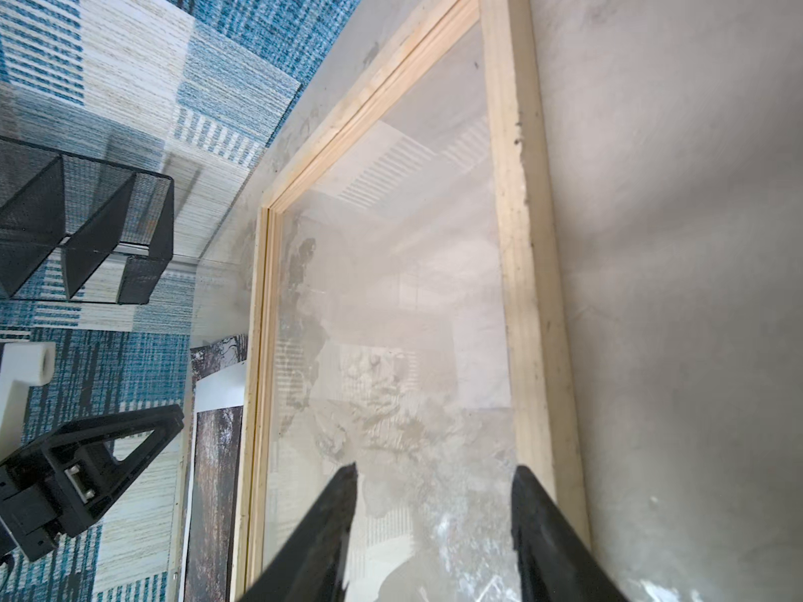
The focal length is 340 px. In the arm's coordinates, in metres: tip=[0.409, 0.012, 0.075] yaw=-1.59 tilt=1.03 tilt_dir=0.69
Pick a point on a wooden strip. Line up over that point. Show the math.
Wooden strip: pixel (540, 377)
Where the gripper would land: (524, 462)
Offset right in the picture ≈ 0.011 m
Offset up in the picture ≈ 0.028 m
Picture right, in the arm's axes = (cos(yaw), sin(yaw)) = (cos(-1.59), sin(-1.59)) = (-0.019, -1.000)
Picture up, in the arm's axes = (-sin(yaw), cos(yaw)) = (1.000, -0.019)
Move = offset right * picture right + offset up * picture up = 0.011 * (-0.019, -1.000) + 0.028 * (1.000, -0.019) = (0.028, -0.012) m
New position = tip + move = (0.409, 0.012) + (0.028, -0.012) = (0.437, 0.000) m
Distance to move = sqrt(0.028^2 + (-0.012)^2) = 0.030 m
Already lined up (within 0.02 m)? 0.030 >= 0.02, so no
